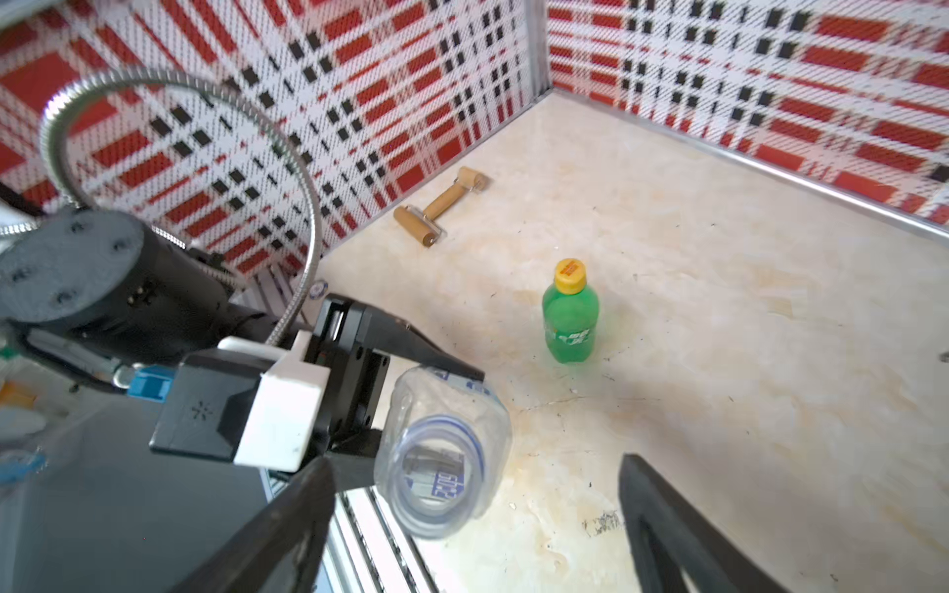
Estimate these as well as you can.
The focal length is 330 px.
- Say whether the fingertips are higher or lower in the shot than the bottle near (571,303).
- Lower.
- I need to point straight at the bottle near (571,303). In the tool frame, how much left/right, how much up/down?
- Right 9.4 cm, then down 7.4 cm.
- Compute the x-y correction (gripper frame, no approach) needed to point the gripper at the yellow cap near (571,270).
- Right 8.8 cm, then down 3.8 cm.
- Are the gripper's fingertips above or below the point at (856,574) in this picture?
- Above.
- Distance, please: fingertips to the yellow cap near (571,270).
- 25.2 cm.
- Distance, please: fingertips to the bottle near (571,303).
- 26.7 cm.
